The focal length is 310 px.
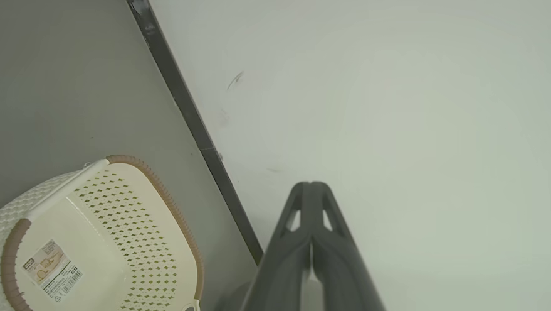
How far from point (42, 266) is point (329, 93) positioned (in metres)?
0.58

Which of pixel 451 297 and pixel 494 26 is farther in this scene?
pixel 451 297

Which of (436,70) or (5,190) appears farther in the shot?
(436,70)

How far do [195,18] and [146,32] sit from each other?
123 millimetres

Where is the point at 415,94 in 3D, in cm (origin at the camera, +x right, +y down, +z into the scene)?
(30.3, -13.1, 63.1)

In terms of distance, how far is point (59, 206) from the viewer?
0.49 m

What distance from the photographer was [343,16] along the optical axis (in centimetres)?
59.4

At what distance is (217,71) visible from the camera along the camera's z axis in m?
0.73

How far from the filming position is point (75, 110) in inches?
21.81

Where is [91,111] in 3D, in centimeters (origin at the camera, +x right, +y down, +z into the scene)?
(-32.4, -7.8, 58.1)

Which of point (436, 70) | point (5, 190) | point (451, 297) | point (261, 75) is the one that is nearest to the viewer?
point (5, 190)

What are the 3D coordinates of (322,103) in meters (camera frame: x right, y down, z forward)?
(0.109, -0.119, 0.703)

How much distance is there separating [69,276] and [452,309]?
104.8 cm

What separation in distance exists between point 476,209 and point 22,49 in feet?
3.18

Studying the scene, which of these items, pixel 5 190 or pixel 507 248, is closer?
pixel 5 190

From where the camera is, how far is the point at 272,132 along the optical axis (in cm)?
78.0

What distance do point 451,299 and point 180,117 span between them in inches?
38.63

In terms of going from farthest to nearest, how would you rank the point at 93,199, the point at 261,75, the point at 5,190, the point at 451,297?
the point at 451,297, the point at 261,75, the point at 93,199, the point at 5,190

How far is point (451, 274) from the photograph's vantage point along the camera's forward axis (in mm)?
867

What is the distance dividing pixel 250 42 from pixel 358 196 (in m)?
0.47

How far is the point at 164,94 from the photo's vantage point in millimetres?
764

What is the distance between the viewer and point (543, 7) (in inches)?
18.90

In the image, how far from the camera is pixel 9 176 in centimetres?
44.9
